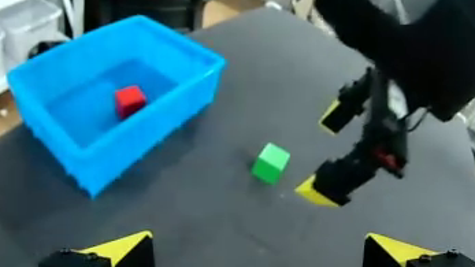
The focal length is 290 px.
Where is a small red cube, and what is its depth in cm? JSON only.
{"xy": [129, 97], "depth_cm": 31.5}
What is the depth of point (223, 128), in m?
0.379
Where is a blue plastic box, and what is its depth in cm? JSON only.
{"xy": [65, 89], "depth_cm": 31.6}
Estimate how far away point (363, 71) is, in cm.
67.9
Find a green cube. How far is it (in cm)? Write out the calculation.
Location: (268, 166)
Opposite edges: (262, 180), (278, 148)
Span in pixels = sqrt((278 - 262)^2 + (180 - 148)^2) = 36 px
Actual span: about 4.1 cm
Distance from the camera = focal length * actual span / span in pixels = 290 * 4.1 / 36 = 33.0 cm
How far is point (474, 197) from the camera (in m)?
0.454
